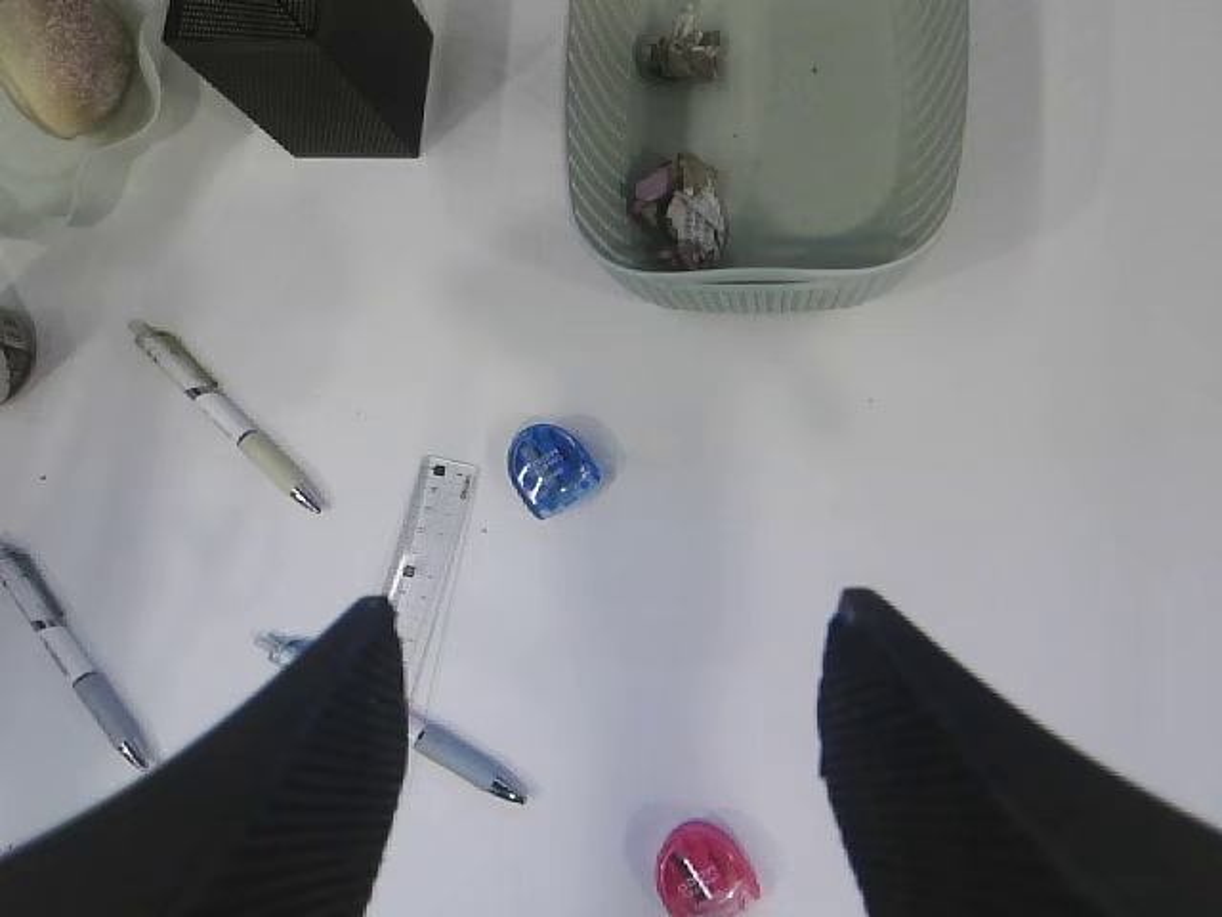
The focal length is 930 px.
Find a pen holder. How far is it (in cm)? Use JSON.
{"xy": [329, 75], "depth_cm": 41.1}
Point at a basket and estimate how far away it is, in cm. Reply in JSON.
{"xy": [829, 125], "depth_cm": 44.7}
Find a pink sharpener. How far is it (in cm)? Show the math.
Pixel: (707, 874)
Opposite edges: (657, 868), (753, 868)
Apparent size = 753 − 657 = 96 px
True size ≈ 3.9 cm
Distance from the camera = focal length × true size ÷ apparent size = 930 × 3.9 ÷ 96 = 37.8 cm
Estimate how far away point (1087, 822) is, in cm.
7.0
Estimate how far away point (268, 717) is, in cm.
8.8
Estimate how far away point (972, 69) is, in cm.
44.2
